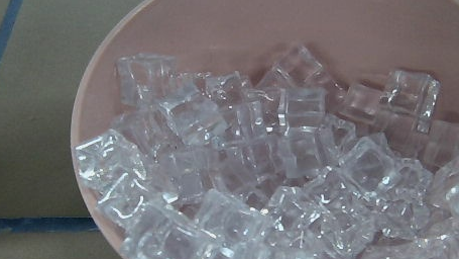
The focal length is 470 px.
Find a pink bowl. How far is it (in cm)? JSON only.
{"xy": [369, 18], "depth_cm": 26.2}
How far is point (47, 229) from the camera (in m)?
0.276
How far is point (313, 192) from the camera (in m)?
0.233
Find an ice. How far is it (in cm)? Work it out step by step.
Pixel: (145, 72)
Opposite edges: (145, 54), (145, 105)
Span in pixels = 105 - 54 = 51 px
True span ≈ 2.6 cm
Depth = focal length * true span / span in pixels = 470 * 2.6 / 51 = 24.0 cm
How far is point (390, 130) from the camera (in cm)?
25.6
